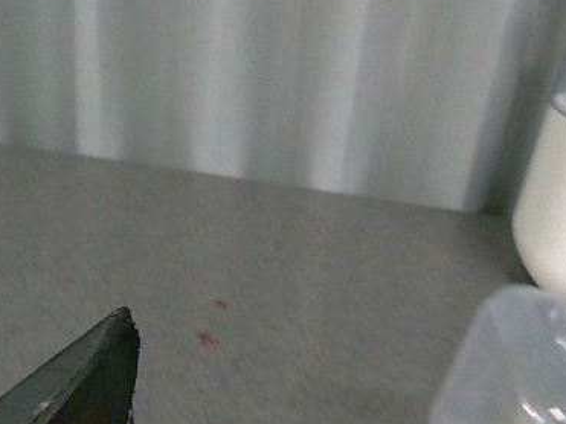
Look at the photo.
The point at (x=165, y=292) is 0 mm above the work surface.
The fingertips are 195 mm off the work surface.
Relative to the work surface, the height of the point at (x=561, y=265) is 53 mm.
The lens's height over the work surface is 249 mm.
